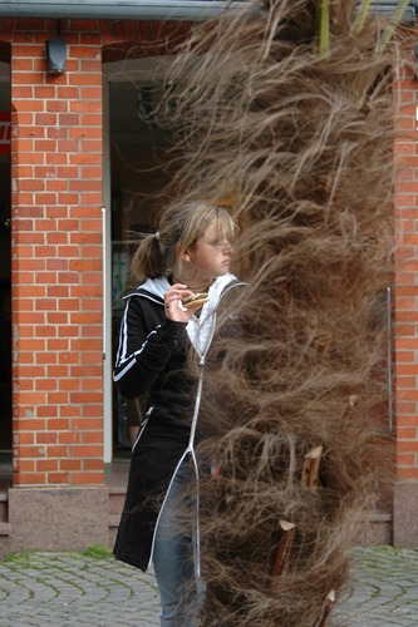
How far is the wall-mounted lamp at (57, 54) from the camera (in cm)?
1148.4
